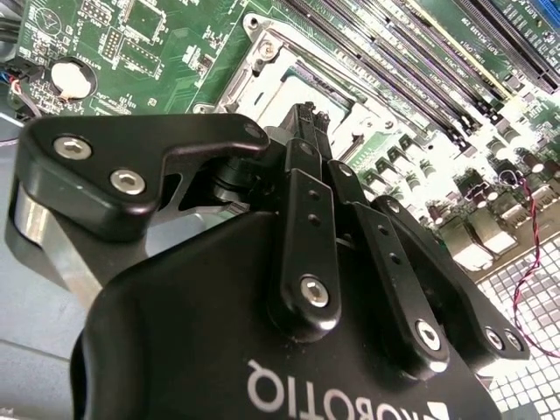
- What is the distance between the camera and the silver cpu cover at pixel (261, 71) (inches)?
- Approximately 6.9 inches.
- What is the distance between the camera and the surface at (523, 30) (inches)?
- Approximately 6.6 inches.
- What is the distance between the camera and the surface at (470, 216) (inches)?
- Approximately 9.4 inches.
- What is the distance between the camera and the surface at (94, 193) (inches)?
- Approximately 2.7 inches.
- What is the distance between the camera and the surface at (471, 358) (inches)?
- Approximately 3.6 inches.
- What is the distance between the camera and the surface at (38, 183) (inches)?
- Approximately 2.7 inches.
